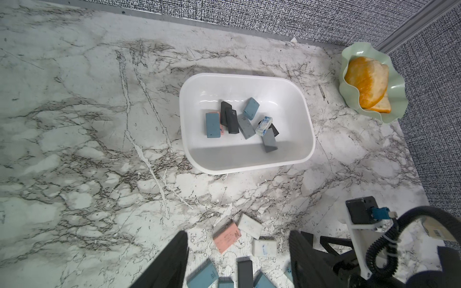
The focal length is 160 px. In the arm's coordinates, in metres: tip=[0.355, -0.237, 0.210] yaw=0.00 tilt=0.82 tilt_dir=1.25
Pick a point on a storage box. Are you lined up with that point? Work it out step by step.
Storage box: pixel (239, 155)
Spot straight below the gripper: (198, 213)
Offset right in the picture ≈ 0.072 m
Offset up in the picture ≈ 0.097 m
Picture right, in the arm's axes = (cos(yaw), sin(yaw)) = (cos(0.00), sin(0.00)) = (1.000, 0.000)
Picture up, in the arm's axes = (-sin(yaw), cos(yaw)) = (0.000, 1.000)
Move = offset right * picture right + offset up * picture up = 0.072 * (1.000, 0.000) + 0.097 * (0.000, 1.000) = (0.072, 0.097) m
Target = tip + move = (0.355, -0.237) + (0.072, 0.097) = (0.427, -0.140) m
Distance to move = sqrt(0.072^2 + 0.097^2) = 0.121 m
Lined up (within 0.02 m)? 0.121 >= 0.02, so no
